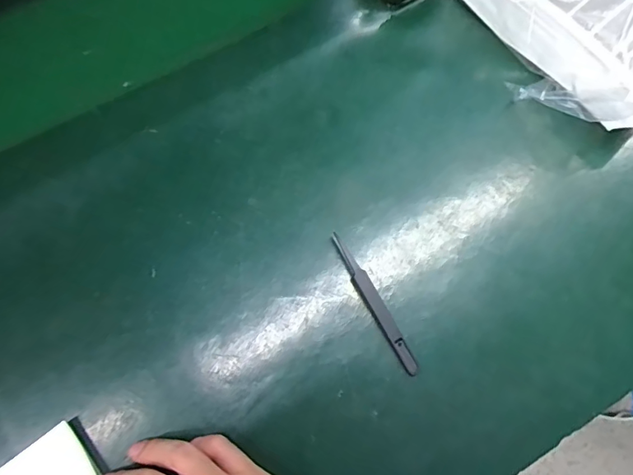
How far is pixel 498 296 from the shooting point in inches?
13.18

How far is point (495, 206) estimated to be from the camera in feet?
1.161

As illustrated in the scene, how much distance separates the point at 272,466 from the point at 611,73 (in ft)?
1.206

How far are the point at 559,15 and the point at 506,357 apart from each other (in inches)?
10.12

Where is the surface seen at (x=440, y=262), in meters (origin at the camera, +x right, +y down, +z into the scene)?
(0.093, 0.019, 0.338)

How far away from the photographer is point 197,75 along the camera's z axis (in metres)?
0.371

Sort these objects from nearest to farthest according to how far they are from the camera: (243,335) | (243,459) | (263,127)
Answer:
(243,459), (243,335), (263,127)

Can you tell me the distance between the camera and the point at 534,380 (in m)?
0.317

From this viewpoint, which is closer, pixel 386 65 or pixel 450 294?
pixel 450 294

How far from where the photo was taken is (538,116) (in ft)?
1.203

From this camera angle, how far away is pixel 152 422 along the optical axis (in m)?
0.306

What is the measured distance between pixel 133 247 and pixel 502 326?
281 mm

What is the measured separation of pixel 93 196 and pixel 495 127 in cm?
32.5

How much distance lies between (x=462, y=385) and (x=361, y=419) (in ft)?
0.247

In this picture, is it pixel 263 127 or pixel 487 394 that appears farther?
pixel 263 127

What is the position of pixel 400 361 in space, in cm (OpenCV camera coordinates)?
(6.0, 8.8, 32.0)

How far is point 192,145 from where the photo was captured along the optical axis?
35.7 centimetres

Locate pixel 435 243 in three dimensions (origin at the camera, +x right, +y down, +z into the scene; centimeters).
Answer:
(9.0, 0.4, 34.1)

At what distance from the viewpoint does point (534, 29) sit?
35.0cm

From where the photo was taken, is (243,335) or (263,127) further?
(263,127)

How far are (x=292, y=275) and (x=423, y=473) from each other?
0.162 meters

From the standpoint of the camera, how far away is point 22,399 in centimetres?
31.4

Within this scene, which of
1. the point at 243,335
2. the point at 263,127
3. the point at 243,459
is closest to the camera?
the point at 243,459
